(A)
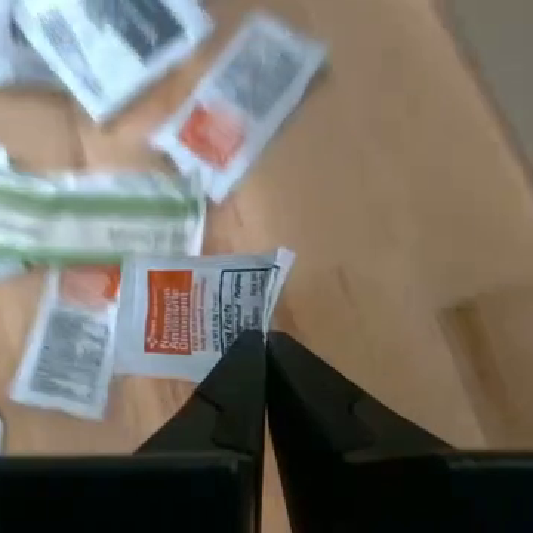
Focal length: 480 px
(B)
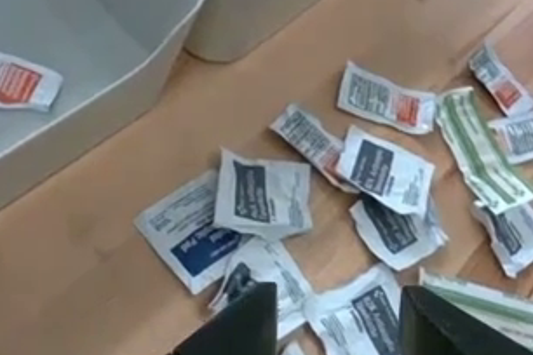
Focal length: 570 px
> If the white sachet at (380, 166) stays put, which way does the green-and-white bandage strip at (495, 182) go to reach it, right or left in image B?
left
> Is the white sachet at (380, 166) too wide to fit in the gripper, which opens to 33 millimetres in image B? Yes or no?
yes
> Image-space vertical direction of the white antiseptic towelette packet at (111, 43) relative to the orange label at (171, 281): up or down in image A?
up
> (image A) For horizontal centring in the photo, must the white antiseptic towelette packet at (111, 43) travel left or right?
right
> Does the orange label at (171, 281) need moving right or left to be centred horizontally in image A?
right
